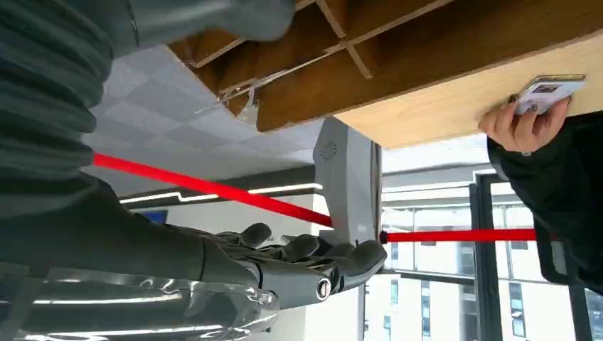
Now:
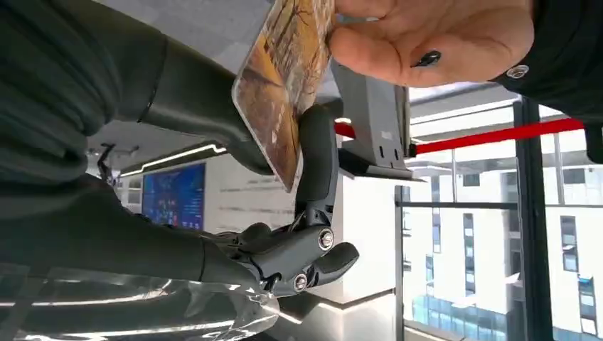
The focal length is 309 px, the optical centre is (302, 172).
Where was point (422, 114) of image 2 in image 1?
[388, 184]
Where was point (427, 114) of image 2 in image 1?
[393, 185]
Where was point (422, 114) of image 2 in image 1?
[388, 185]
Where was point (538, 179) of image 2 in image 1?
[492, 256]
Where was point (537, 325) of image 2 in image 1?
out of view
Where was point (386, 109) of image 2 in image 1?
[362, 201]
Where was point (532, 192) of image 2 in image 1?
[487, 269]
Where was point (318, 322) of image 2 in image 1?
out of view
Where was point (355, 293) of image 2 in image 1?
out of view
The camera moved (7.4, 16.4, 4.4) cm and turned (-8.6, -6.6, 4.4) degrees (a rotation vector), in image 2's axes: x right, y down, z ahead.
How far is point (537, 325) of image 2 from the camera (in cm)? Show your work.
Same point in image 1: out of view, so can't triangulate
Depth: about 271.4 cm
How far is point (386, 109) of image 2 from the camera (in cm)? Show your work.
Same point in image 1: (362, 201)
Lens distortion: small
With the camera's turn undone = (362, 201) rotated by (8.6, 6.6, -4.4) degrees = (400, 148)
Parallax in y = 148 - 109 = 39 px
Pixels from centre = 148 - 172 = -24 px
Depth = (focal length * move down - pixels from centre * move ahead) / parallax = (309 * 16.4 - (-24) * 4.4) / 39 = (5067.6 - (-105.6)) / 39 = 5173.2 / 39 = 132.6 cm
